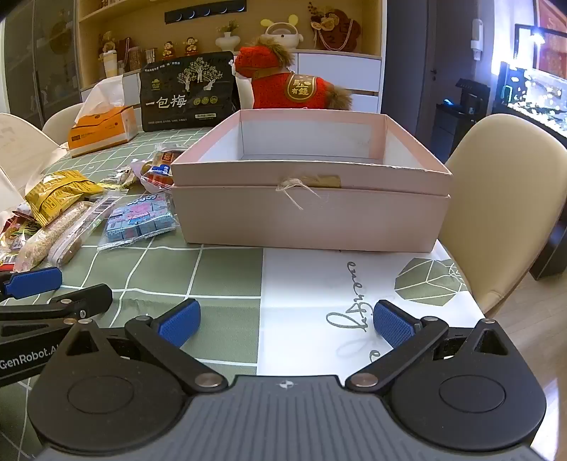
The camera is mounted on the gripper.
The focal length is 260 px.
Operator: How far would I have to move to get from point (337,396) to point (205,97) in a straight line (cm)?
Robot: 56.3
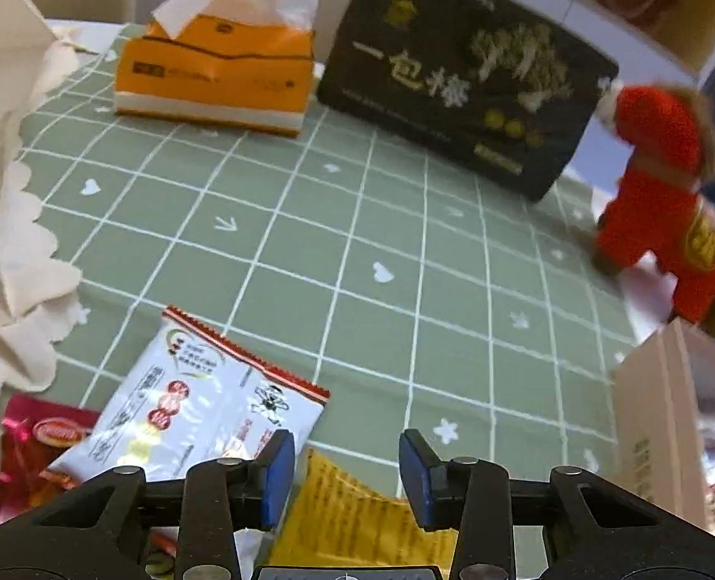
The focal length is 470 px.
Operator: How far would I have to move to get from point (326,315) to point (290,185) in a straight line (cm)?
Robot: 11.2
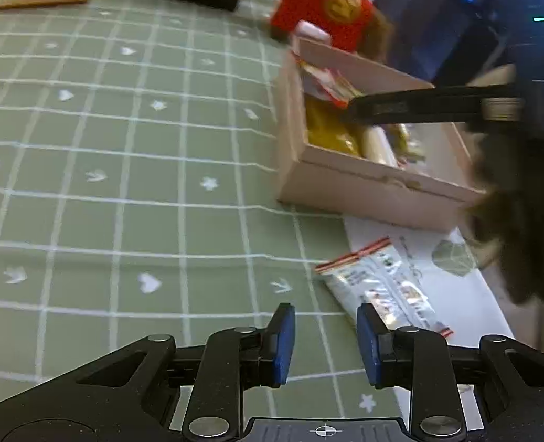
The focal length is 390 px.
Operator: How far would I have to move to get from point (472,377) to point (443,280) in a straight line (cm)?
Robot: 29.3
